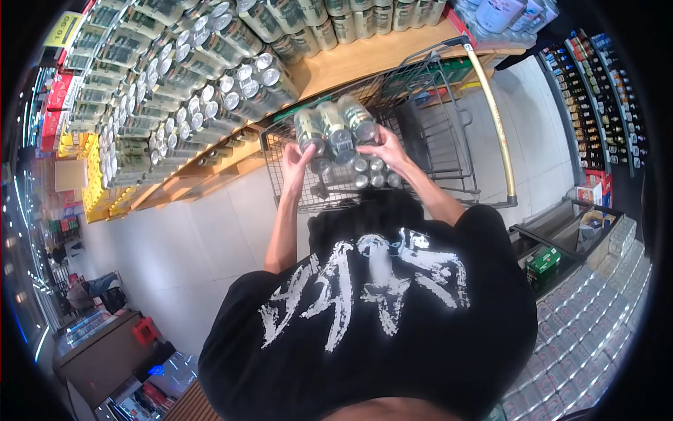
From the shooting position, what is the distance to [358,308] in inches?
9.87

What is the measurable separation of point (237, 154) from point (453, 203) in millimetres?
1028

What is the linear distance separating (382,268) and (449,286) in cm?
11.3

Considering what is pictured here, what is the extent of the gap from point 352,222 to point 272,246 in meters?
0.210

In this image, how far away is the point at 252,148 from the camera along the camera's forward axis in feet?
3.452

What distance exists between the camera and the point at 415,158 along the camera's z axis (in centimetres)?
75.8

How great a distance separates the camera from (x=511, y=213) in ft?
3.867

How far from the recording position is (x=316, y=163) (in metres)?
0.536

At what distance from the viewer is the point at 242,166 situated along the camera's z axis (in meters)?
1.399

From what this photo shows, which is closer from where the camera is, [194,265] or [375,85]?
[375,85]

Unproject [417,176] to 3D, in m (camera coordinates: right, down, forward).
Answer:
(0.201, -0.073, 0.458)

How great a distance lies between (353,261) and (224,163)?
1005mm

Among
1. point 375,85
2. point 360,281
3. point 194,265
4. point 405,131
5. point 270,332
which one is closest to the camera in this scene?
point 270,332

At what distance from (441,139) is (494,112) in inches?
8.15

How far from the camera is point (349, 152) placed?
526 mm

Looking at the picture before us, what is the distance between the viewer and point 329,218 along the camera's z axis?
2.091 ft

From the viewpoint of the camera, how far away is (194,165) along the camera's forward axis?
900mm

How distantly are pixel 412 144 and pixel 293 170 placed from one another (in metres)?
0.507

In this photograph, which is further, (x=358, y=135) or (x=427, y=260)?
(x=358, y=135)

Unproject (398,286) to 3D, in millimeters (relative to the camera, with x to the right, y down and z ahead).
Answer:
(96, 108, 275)

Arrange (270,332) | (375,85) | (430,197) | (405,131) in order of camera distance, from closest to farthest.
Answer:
(270,332) < (430,197) < (375,85) < (405,131)

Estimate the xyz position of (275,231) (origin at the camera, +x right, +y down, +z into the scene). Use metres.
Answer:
(-0.121, 0.051, 0.473)
